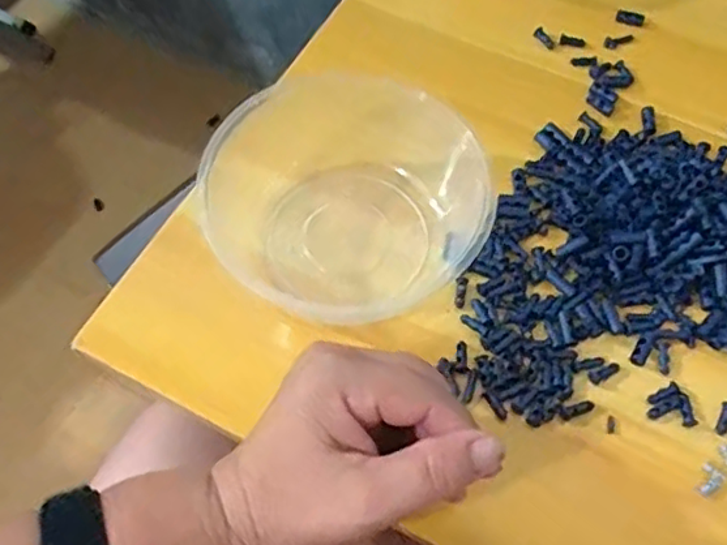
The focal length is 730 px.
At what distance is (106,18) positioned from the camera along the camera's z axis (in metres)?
1.158

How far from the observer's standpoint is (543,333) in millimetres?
377

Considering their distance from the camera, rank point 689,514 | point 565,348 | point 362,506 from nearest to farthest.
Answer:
point 362,506 < point 689,514 < point 565,348

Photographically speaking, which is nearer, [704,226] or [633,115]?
[704,226]

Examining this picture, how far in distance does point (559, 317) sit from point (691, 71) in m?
0.205

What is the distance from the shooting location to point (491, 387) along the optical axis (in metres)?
0.364

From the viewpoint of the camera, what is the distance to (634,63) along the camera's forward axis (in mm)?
470

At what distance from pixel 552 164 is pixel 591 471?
17.7 cm

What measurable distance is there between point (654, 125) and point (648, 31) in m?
0.080

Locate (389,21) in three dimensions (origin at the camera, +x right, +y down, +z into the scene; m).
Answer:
(0.017, -0.167, 0.483)

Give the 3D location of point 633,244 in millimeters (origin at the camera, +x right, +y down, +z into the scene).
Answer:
(146, -15, 394)

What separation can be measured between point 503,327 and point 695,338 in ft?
0.327

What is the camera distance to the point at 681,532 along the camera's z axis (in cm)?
33.6

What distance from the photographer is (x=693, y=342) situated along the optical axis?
37.7cm

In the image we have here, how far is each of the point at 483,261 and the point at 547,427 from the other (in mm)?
95

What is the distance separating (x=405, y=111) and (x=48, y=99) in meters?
0.931

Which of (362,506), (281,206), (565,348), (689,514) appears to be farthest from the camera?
(281,206)

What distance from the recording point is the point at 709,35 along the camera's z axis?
48.0 centimetres

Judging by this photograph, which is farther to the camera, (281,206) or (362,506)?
(281,206)

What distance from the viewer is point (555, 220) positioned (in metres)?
0.409

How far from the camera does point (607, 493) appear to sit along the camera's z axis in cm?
34.6

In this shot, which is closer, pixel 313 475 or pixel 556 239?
pixel 313 475

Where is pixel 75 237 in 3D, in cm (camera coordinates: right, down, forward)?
(-40.1, -4.8, 101.1)
